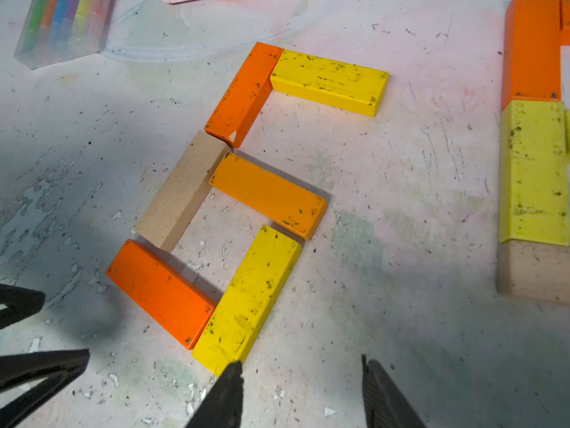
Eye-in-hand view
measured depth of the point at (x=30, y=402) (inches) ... 5.4
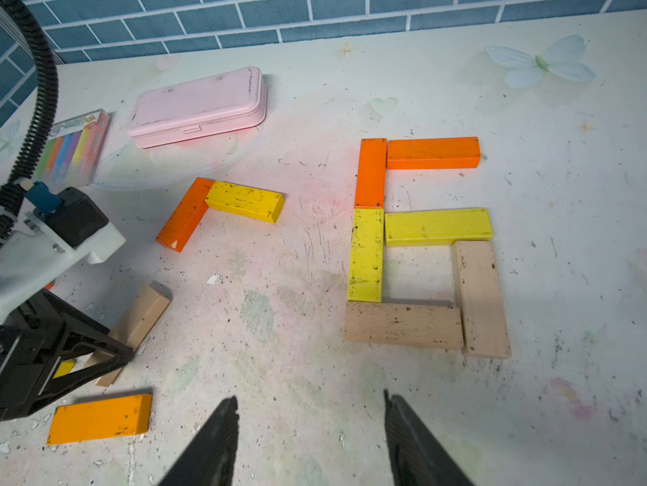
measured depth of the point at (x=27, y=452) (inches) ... 8.9
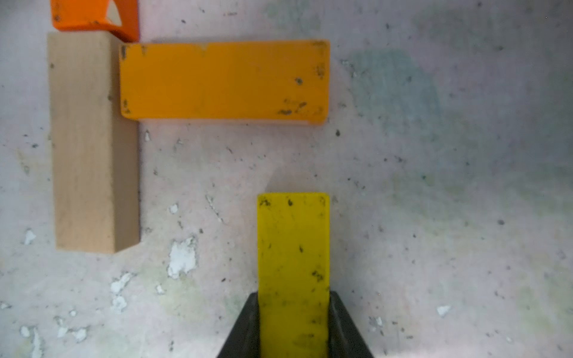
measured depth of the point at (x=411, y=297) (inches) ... 3.7
